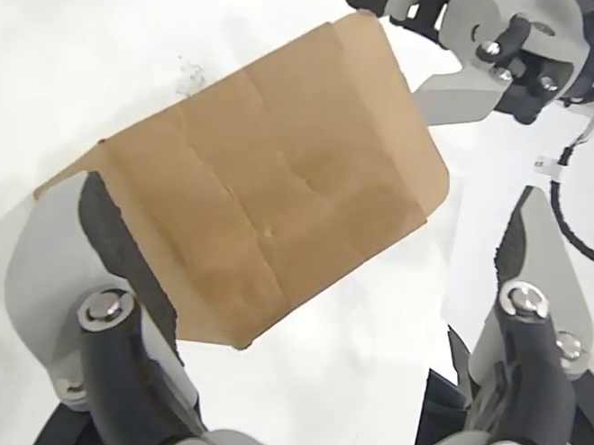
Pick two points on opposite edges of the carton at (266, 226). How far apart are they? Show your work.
Actual span ≈ 7.5 cm
Endpoints: (196, 93), (306, 302)
Apparent span = √((306 − 196)² + (302 − 93)²) = 236 px
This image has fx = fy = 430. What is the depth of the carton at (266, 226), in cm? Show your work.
Depth = focal length × actual span ÷ apparent span = 430 × 7.5 ÷ 236 = 13.7 cm
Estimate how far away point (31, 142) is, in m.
0.176
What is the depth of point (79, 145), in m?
0.190
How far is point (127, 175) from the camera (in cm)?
12.3
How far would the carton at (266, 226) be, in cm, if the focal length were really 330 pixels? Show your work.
Depth = focal length × actual span ÷ apparent span = 330 × 7.5 ÷ 236 = 10.5 cm
